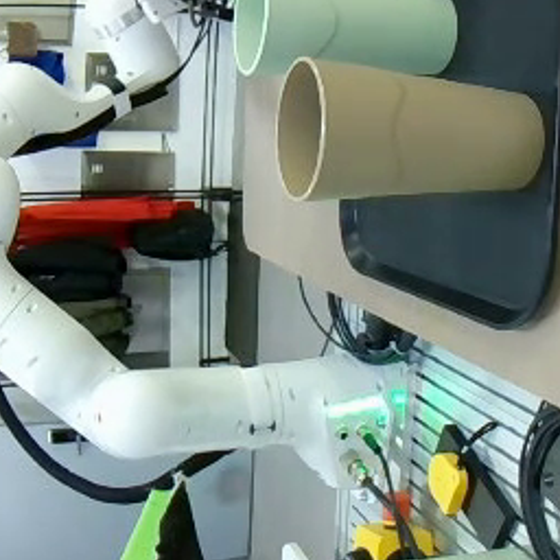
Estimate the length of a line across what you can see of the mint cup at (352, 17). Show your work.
Physical span ~ 17.2 cm
Opposite edges: (235, 17), (456, 17)
Span in pixels = 456 - 235 = 221 px
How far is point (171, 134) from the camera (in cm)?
421.4
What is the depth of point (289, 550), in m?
1.272
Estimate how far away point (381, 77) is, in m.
0.448
